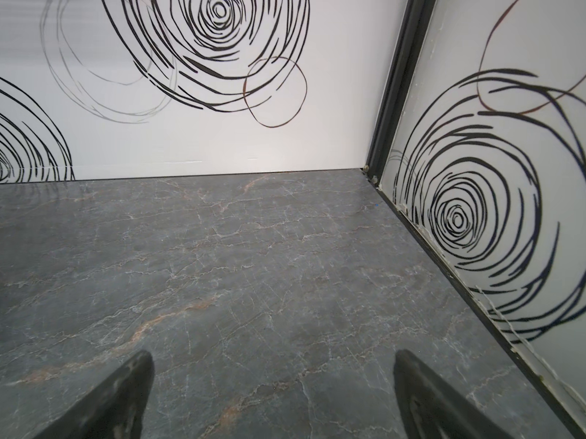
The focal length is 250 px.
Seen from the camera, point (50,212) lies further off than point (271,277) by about 5.9 cm.
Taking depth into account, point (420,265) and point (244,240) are 22.7 cm apart.
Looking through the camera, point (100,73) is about 39.2 cm away.
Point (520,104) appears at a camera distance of 28.4 cm.
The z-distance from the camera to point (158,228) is 33.9 cm.
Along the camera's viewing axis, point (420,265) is 32.1 cm out.
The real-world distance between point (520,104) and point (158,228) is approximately 45.8 cm.
